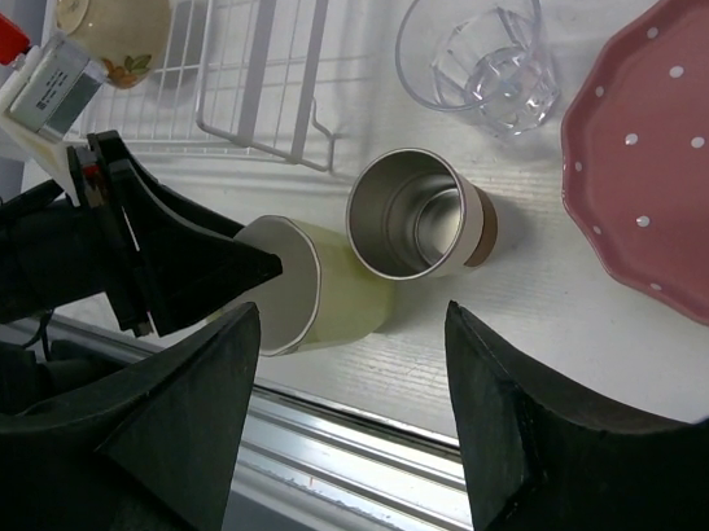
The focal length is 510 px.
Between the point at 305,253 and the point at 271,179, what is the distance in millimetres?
177

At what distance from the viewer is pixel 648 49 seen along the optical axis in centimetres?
29.3

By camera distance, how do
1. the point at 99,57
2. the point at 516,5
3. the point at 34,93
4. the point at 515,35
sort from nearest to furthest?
the point at 34,93 → the point at 516,5 → the point at 515,35 → the point at 99,57

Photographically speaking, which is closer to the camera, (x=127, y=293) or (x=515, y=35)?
(x=127, y=293)

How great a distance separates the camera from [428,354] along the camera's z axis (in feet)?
1.216

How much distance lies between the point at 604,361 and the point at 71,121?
320mm

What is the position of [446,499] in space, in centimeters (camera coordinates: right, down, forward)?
(6.4, 16.4, 35.7)

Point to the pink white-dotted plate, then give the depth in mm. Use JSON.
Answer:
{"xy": [683, 141], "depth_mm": 281}

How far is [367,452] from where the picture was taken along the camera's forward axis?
1.290 ft

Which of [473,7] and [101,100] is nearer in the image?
[473,7]

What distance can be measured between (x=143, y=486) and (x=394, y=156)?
9.84 inches

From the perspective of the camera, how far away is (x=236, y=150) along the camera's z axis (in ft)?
1.612

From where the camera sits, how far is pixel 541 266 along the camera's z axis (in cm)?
33.1

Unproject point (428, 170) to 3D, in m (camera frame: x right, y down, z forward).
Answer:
(0.046, -0.059, 0.313)

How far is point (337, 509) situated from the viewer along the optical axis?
40.4cm

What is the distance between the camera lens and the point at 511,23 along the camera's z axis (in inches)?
12.91

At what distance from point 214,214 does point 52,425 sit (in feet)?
0.949

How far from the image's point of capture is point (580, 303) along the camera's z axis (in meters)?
0.316
